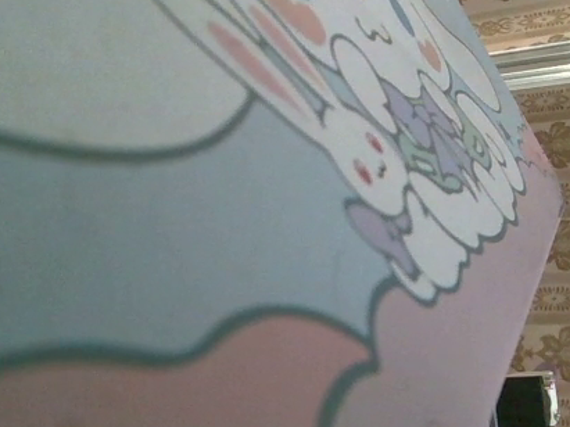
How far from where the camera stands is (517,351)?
64.3cm

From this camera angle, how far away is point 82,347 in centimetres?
4.0

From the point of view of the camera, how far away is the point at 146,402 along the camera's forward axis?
4.0 centimetres

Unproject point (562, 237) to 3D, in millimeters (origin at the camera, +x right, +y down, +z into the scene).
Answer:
(360, 30, 663)

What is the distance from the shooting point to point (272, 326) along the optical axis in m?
0.049

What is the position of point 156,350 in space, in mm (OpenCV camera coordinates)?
(-10, 10, 42)

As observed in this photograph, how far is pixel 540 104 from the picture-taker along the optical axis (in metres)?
0.734

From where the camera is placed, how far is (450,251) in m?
0.075

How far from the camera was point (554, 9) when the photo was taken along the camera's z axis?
657mm

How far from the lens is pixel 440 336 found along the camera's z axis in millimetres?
65

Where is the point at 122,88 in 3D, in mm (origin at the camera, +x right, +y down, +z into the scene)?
(-14, -11, 50)

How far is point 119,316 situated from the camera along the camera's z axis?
4.2 cm
